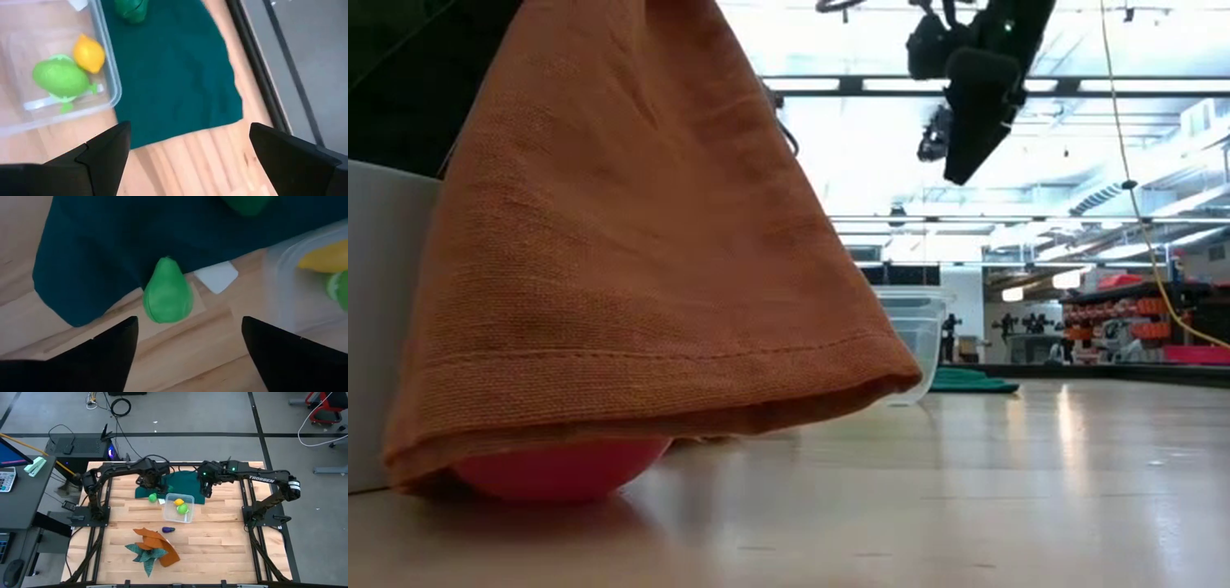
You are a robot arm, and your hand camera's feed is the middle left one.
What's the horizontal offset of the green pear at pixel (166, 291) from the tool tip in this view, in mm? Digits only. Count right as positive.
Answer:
-18
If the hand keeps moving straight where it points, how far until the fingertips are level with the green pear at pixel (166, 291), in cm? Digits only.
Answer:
5.1
